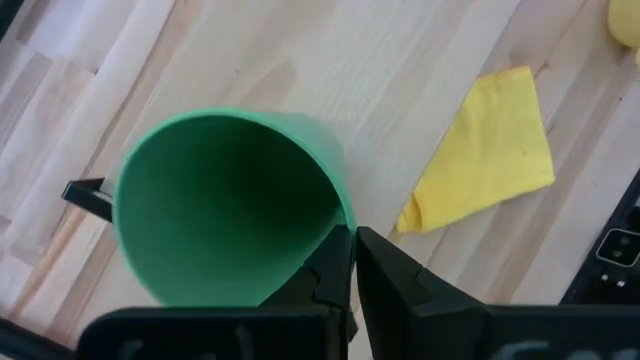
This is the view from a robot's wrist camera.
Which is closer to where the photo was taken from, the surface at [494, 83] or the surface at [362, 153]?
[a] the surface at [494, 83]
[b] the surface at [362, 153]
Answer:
b
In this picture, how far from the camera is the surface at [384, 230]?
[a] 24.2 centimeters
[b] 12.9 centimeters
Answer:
a
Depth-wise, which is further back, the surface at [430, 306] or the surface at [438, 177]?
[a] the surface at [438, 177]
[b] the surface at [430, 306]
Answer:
a
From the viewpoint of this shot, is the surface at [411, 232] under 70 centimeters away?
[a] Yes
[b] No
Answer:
a
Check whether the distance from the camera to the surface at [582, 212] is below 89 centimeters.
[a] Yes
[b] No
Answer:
a
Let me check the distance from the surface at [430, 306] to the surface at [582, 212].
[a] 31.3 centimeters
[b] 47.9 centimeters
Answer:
b
